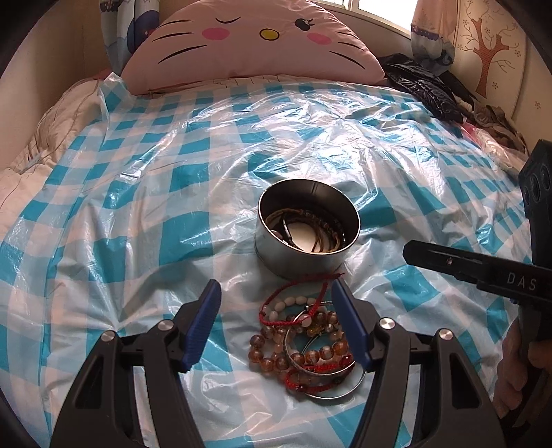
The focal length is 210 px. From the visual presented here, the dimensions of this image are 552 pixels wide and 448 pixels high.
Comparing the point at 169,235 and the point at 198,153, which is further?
the point at 198,153

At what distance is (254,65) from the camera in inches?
23.82

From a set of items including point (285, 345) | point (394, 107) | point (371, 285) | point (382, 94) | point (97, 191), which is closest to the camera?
point (285, 345)

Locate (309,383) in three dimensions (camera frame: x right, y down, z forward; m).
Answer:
(0.024, 0.112, 0.125)

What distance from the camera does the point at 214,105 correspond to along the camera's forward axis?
1.659 feet

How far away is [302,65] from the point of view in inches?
24.19

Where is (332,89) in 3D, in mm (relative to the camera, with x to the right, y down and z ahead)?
(198, -502, 611)

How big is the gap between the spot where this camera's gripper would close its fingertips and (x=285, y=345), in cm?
5.0

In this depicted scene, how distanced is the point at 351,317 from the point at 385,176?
0.26m

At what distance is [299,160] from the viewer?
12.08 inches

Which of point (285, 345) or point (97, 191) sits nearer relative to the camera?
point (285, 345)

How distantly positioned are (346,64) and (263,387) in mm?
962

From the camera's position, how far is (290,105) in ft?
1.57

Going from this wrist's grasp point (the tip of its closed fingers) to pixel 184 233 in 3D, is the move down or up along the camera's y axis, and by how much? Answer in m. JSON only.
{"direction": "up", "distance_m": 0.033}

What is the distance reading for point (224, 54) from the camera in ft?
1.79

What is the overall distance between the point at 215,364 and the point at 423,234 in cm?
26.9

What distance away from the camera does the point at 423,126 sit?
50.1 cm

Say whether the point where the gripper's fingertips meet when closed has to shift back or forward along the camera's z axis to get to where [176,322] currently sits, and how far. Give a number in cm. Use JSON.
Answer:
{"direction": "back", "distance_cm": 5.2}

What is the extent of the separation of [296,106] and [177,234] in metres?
0.45

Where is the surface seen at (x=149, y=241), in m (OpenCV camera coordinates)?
(-0.135, 0.012, 0.197)

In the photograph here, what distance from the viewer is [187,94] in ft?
1.84

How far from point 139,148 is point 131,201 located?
0.19 metres

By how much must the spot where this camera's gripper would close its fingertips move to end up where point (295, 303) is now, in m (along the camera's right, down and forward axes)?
(0.016, 0.029, 0.048)

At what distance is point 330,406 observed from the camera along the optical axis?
113mm

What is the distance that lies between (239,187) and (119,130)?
0.44m

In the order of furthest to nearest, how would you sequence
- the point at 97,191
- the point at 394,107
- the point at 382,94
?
the point at 382,94 → the point at 394,107 → the point at 97,191

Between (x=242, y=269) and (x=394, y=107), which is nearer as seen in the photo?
(x=242, y=269)
